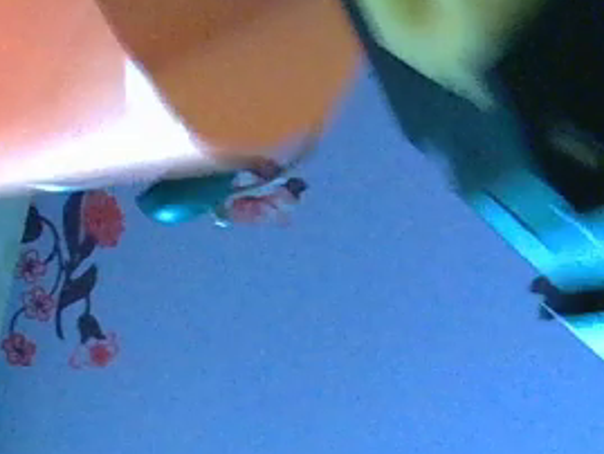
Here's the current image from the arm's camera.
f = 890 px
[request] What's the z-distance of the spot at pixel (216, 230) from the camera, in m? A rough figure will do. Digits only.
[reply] 0.45
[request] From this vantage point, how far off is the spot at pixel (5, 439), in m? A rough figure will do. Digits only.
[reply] 0.50
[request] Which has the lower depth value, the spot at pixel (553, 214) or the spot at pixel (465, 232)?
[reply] spot at pixel (553, 214)
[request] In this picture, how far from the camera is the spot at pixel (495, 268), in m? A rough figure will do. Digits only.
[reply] 0.45
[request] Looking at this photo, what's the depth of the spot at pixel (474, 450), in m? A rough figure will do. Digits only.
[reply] 0.47
